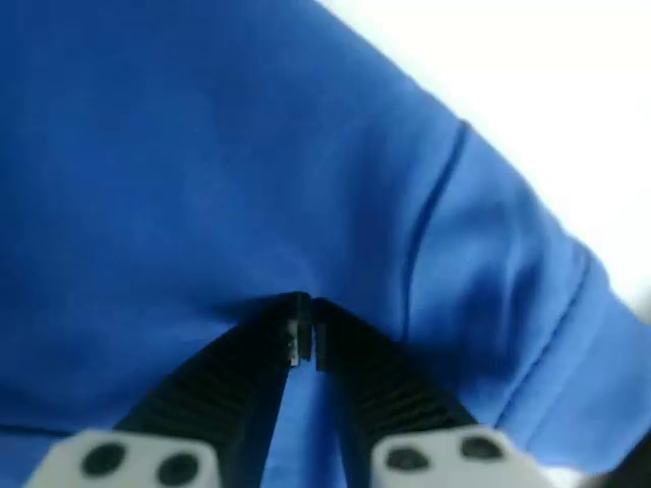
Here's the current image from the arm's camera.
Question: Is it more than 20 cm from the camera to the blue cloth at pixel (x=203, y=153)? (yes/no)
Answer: No

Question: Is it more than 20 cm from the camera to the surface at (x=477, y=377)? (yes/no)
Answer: No

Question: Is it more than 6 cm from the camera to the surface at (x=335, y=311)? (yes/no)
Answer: Yes

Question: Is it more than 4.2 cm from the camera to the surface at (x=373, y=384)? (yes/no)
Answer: Yes

